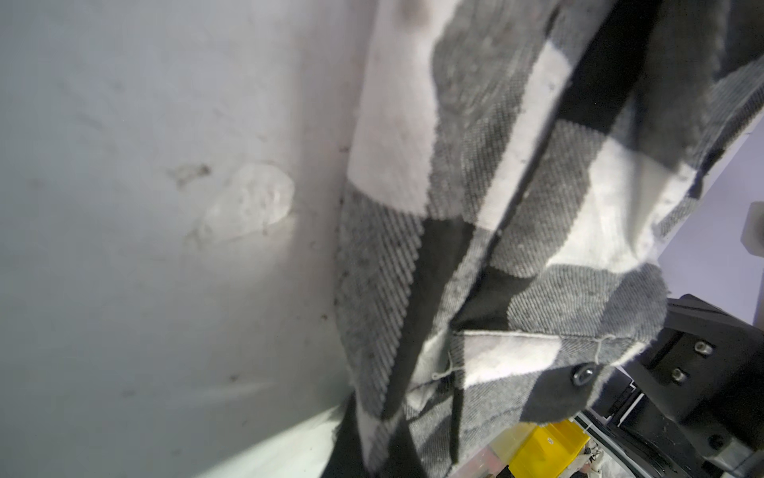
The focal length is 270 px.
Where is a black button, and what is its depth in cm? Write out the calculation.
Pixel: (585, 372)
Edge pixels: (573, 384), (595, 364)
Span in pixels = √((595 - 573)² + (384 - 364)²) = 30 px
Real span ≈ 1.2 cm
Distance = focal length · real span / span in pixels = 270 · 1.2 / 30 = 10.8 cm
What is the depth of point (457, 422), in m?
0.097
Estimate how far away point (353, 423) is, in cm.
6.9
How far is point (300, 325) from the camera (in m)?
0.066
